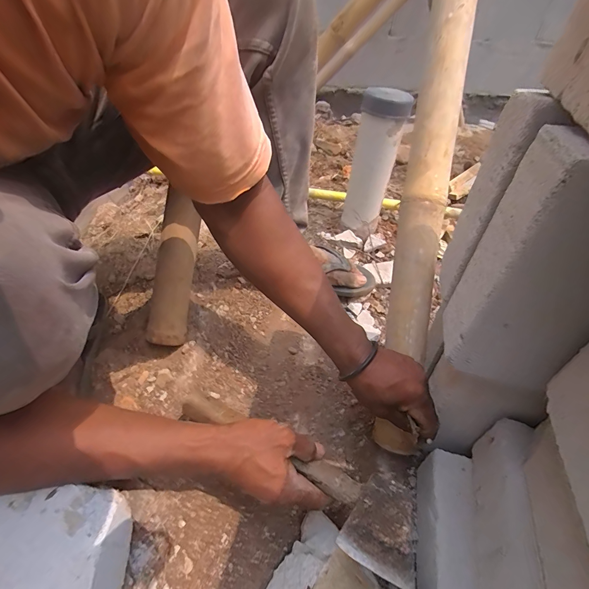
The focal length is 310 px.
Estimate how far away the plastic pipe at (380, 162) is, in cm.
67.8
